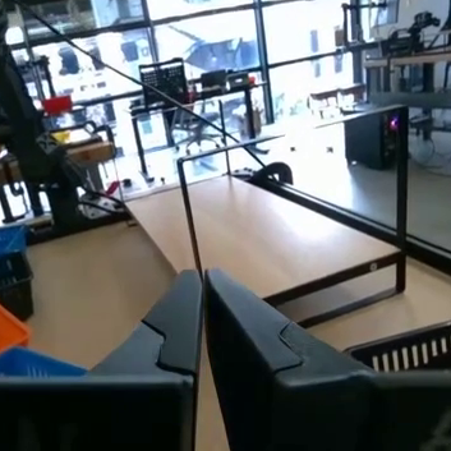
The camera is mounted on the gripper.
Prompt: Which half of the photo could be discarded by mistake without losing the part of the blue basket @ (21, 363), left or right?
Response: right

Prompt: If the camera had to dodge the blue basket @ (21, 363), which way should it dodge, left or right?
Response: right

